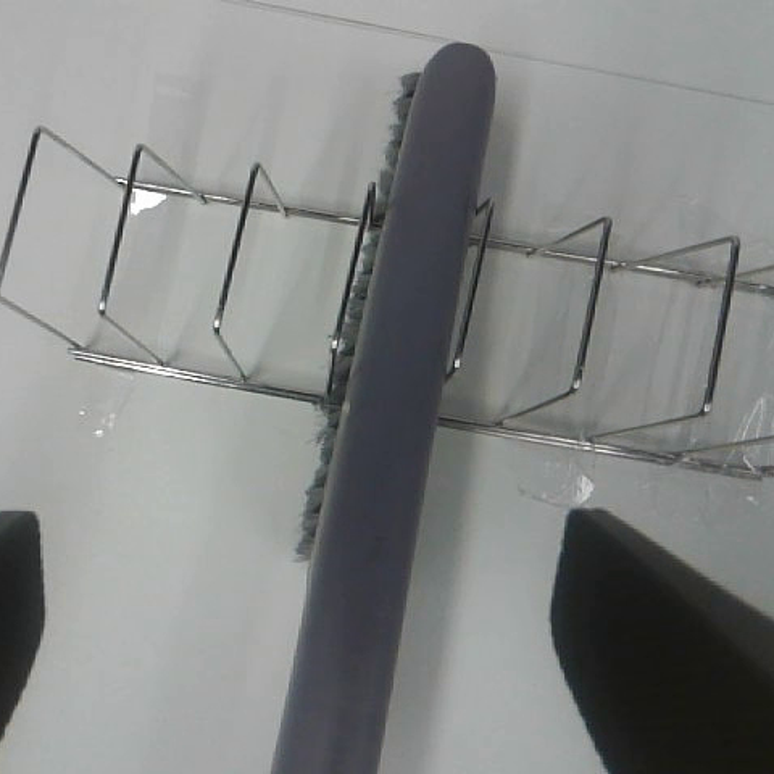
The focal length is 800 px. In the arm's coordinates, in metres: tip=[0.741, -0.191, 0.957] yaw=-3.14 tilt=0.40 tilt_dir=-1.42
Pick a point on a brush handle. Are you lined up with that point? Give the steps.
Brush handle: pixel (336, 710)
Going straight down, the gripper lands at: (320, 445)
Offset right in the image ≈ 0.006 m
Offset up in the image ≈ -0.065 m
Image right, in the arm's axes = (cos(yaw), sin(yaw)) = (cos(-3.14), sin(-3.14)) = (-1.000, -0.002)
Image up, in the arm's axes = (-sin(yaw), cos(yaw)) = (0.002, -1.000)
Move = offset right × image right + offset up × image up = 0.006 × (-1.000, -0.002) + (-0.065) × (0.002, -1.000) = (-0.006, 0.065) m
Target = tip + move = (0.741, -0.191) + (-0.006, 0.065) = (0.735, -0.126) m
Length of the move = √((-0.006)² + 0.065²) = 0.065 m
Lined up (within 0.02 m)? 0.065 ≥ 0.02, so no
